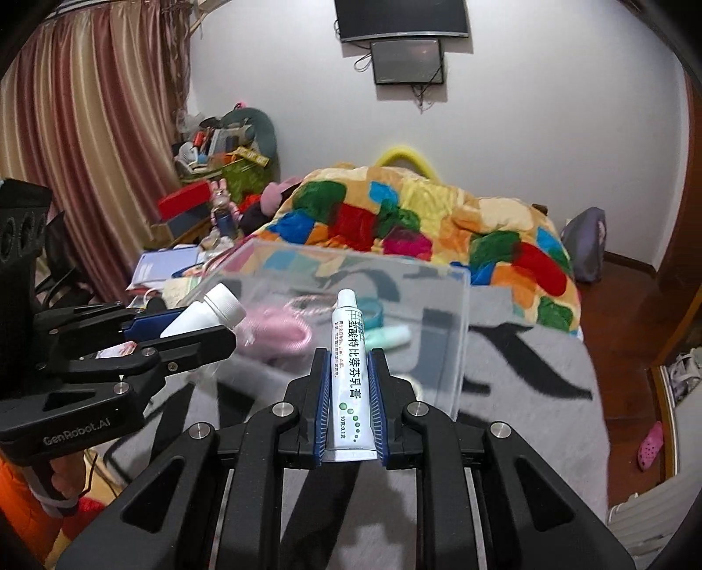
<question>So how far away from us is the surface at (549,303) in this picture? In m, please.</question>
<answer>0.459 meters</answer>
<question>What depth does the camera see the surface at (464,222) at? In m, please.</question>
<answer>0.719 meters</answer>
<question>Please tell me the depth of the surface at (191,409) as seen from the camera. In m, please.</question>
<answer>0.221 meters</answer>
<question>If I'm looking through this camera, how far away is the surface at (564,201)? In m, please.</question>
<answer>1.229 meters</answer>
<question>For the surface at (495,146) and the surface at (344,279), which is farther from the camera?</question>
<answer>the surface at (495,146)</answer>
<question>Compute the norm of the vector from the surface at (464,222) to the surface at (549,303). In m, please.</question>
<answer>0.356 meters</answer>
